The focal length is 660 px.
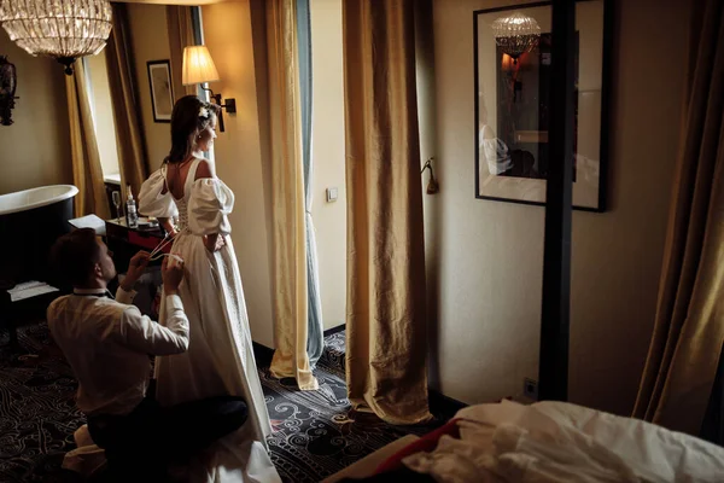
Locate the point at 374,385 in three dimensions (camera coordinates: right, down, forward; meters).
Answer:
(0.06, 0.74, 3.35)

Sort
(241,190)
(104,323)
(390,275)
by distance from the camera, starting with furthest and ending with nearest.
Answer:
(241,190) > (390,275) > (104,323)

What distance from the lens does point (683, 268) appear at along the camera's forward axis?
2123 millimetres

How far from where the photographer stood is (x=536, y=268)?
2809mm

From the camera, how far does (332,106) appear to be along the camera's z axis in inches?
162

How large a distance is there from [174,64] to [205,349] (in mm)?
2302

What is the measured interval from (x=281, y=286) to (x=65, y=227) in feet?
7.57

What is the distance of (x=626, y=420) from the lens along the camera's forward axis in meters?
1.63

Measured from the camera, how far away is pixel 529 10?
2605mm

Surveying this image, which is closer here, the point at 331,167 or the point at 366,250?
the point at 366,250

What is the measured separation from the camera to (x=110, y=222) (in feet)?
16.3

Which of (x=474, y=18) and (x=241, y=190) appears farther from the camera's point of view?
(x=241, y=190)

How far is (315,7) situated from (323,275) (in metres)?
1.66

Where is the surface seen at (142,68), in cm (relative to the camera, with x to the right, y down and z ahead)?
(-180, -143, 540)

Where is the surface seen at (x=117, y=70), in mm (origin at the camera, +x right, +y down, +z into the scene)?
(-2059, -1439, 5523)

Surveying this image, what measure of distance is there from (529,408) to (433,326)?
165cm

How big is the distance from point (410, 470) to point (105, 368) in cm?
119

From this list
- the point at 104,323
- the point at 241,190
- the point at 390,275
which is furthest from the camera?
the point at 241,190

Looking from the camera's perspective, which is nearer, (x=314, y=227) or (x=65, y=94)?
(x=314, y=227)

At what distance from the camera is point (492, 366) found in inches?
122

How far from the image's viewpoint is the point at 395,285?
10.5 ft

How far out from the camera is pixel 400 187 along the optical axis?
10.1 feet

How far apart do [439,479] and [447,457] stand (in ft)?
0.28
